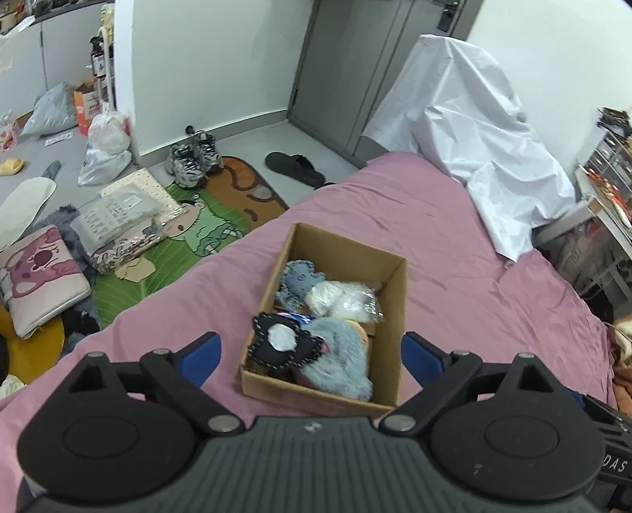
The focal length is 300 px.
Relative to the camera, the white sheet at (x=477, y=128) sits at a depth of 30.1 inches.
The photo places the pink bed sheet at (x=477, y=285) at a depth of 19.8 inches.
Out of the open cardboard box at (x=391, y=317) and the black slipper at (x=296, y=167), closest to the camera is the open cardboard box.
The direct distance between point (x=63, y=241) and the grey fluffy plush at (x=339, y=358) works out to 39.6 inches.
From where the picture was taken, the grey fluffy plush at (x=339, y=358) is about 11.2 inches away.
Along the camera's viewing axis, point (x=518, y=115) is 29.8 inches out.
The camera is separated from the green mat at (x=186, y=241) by 37.7 inches.
